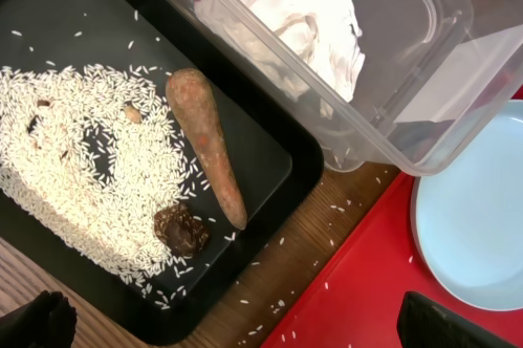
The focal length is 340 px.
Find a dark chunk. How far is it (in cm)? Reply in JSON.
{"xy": [180, 231], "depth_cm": 24.5}
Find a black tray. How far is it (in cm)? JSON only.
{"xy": [274, 150], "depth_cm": 27.7}
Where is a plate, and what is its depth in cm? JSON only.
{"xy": [491, 209], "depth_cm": 31.0}
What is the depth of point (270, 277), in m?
0.288
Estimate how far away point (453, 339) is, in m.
0.071
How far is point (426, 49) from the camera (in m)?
0.288
